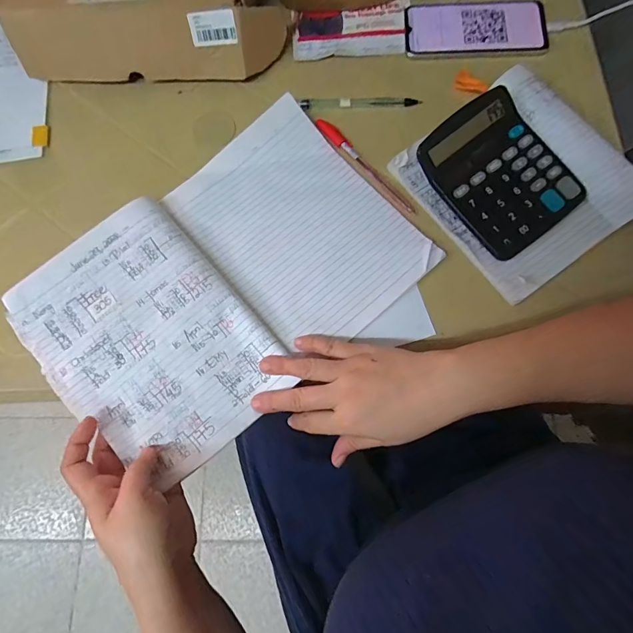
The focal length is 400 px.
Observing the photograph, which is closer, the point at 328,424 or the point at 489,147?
the point at 328,424

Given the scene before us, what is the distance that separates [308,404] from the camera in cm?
34.0

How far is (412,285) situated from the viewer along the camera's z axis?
1.287ft

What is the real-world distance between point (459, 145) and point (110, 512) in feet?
1.440

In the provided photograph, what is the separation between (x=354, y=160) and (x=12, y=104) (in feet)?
1.353

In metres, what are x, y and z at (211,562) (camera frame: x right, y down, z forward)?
(-0.254, 0.595, 0.956)

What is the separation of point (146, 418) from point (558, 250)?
16.71 inches

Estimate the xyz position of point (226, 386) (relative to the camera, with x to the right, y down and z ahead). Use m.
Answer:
(-0.085, 0.066, 0.374)

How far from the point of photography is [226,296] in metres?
0.382

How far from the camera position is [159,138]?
46.1 cm

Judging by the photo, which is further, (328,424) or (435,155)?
(435,155)

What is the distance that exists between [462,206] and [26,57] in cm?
50.5

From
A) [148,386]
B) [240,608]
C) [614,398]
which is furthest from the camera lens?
[240,608]

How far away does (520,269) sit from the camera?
38.0 centimetres

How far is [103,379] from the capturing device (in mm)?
370

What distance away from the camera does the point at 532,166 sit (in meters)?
0.392

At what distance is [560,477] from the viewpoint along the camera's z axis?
348mm

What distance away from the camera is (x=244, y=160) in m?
0.427

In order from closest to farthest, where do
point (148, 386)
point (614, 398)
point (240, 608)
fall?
point (614, 398), point (148, 386), point (240, 608)

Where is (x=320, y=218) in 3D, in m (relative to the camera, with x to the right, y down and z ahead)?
(0.004, -0.104, 0.420)

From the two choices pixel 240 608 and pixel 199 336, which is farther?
pixel 240 608

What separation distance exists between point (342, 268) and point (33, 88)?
0.436m

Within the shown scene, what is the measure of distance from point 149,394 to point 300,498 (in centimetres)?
24.5
